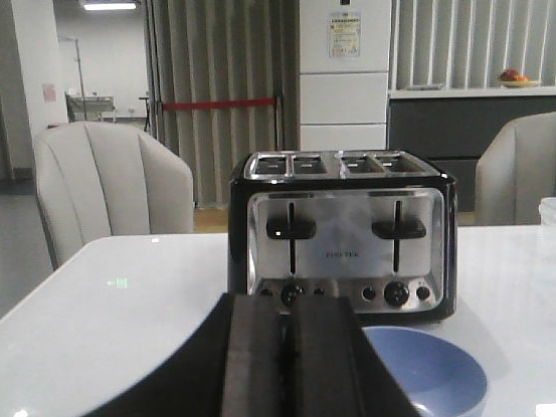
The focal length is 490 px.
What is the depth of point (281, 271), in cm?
55.3
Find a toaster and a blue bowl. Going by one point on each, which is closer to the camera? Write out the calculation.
Toaster: pixel (356, 225), depth ≈ 54.0 cm
Blue bowl: pixel (442, 381), depth ≈ 42.6 cm
Compare the depths: 42.6 < 54.0
Closer to the camera: blue bowl
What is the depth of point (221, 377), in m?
0.084
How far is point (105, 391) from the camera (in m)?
0.465
